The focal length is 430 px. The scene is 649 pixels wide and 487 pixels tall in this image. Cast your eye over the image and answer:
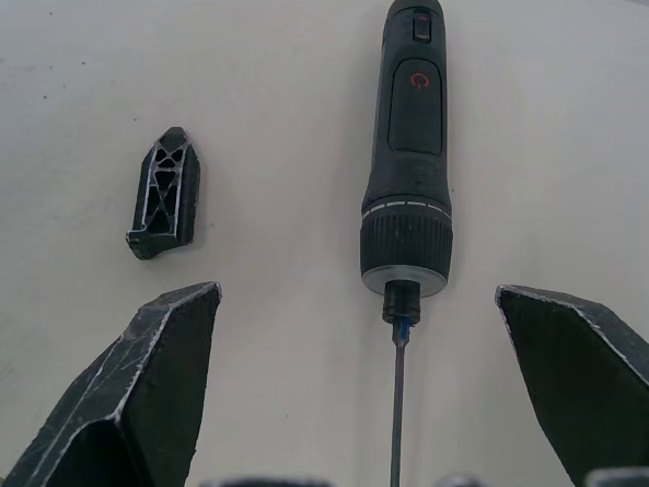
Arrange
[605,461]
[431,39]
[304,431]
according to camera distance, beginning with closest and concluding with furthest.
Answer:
1. [605,461]
2. [304,431]
3. [431,39]

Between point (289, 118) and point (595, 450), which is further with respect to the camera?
point (289, 118)

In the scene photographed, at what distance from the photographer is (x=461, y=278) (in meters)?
0.18

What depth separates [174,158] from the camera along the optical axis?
0.664 ft

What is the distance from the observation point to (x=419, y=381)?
6.37 inches

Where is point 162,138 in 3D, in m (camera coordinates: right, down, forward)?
(-0.077, -0.050, 0.206)

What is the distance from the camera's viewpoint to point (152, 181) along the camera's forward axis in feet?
0.64

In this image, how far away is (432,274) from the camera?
16.1 centimetres

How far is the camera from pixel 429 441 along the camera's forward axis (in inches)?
5.89

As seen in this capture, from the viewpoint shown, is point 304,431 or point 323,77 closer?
point 304,431

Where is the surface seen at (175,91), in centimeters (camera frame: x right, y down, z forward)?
(-8.1, -8.3, 23.6)

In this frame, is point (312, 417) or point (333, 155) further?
point (333, 155)

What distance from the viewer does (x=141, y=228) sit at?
0.19m

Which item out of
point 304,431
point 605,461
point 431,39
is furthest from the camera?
point 431,39

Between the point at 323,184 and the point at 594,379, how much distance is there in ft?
0.51

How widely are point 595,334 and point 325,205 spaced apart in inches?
5.67

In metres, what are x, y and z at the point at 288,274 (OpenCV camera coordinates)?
(-0.015, 0.013, 0.187)

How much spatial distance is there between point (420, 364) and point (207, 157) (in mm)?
141

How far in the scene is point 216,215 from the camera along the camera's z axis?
20.1 centimetres

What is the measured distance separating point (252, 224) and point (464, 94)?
131mm

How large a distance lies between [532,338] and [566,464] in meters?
0.02

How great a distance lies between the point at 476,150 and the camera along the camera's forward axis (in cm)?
21.0
